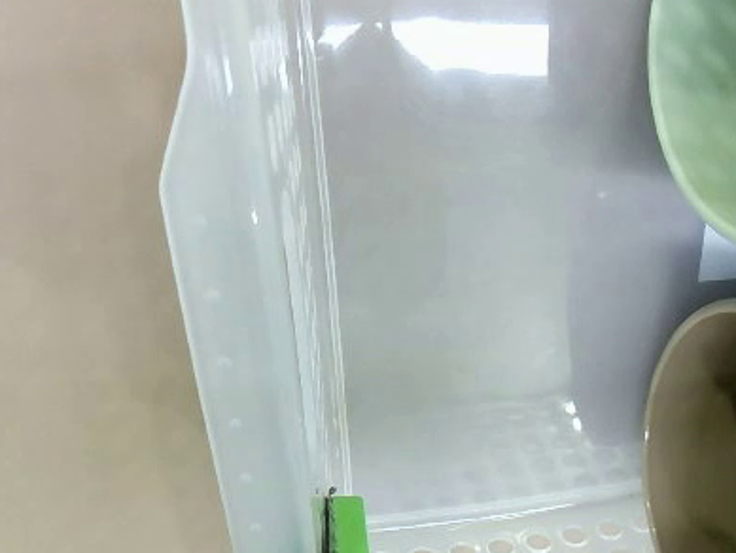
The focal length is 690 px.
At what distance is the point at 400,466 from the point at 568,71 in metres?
0.123

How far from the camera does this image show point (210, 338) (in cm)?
8.4

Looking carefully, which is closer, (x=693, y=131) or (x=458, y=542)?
(x=693, y=131)

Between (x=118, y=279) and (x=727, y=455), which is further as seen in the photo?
(x=727, y=455)

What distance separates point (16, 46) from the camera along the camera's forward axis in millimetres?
140

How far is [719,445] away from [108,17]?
8.26 inches

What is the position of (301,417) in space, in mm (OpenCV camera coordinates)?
(-10, 21, 98)

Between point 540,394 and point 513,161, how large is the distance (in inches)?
2.81

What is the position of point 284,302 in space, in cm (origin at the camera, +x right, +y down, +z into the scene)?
(-1.1, 0.3, 8.8)

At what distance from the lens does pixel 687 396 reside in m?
0.194

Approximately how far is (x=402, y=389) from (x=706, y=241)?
0.102 meters

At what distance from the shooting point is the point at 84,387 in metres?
0.176

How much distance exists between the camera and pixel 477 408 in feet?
0.651

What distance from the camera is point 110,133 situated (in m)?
0.151

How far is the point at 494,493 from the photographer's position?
8.33 inches

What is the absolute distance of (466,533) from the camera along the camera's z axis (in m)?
0.208

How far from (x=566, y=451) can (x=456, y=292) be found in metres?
0.070

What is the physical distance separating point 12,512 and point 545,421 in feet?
0.568

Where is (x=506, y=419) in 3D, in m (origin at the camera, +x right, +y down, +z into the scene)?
(0.042, 0.042, 0.202)

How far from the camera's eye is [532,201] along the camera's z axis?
177mm

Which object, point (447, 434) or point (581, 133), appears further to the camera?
point (447, 434)
